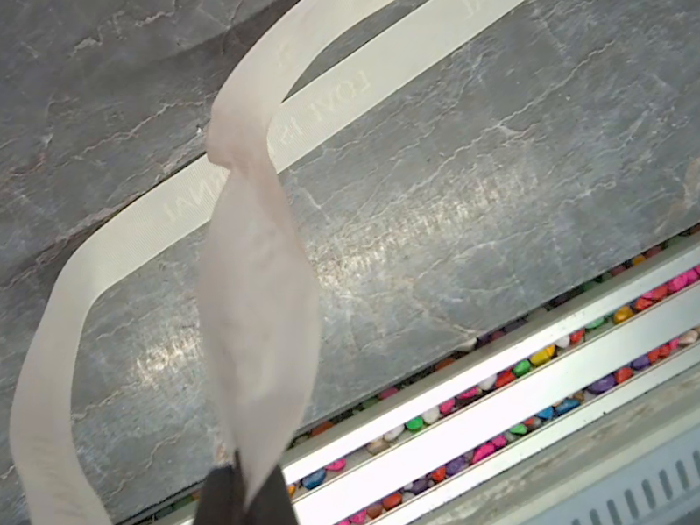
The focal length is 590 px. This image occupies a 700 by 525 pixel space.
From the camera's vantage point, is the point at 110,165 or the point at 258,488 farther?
the point at 110,165

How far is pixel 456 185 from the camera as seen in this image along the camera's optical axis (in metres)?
0.305

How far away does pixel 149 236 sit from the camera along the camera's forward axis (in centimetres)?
26.2

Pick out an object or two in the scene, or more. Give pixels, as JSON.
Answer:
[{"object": "ribbon", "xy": [258, 286]}]

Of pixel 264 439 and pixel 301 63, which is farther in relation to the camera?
pixel 301 63

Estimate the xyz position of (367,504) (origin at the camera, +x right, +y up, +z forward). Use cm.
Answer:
(0.5, -11.4, 33.5)

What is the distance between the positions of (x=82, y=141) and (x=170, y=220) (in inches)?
2.05

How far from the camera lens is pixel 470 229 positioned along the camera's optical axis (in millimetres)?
313

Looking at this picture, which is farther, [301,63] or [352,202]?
[352,202]

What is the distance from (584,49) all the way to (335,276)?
0.161m

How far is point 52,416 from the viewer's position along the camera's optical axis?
0.883 ft

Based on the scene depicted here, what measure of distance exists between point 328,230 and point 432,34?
100 millimetres

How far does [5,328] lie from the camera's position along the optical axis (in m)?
0.252

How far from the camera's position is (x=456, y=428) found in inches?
13.46

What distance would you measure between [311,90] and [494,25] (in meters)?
0.094

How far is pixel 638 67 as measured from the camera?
32.1 centimetres

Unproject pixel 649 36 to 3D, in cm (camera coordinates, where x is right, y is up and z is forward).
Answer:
(14.6, 10.8, 31.9)

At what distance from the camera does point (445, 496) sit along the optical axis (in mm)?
349
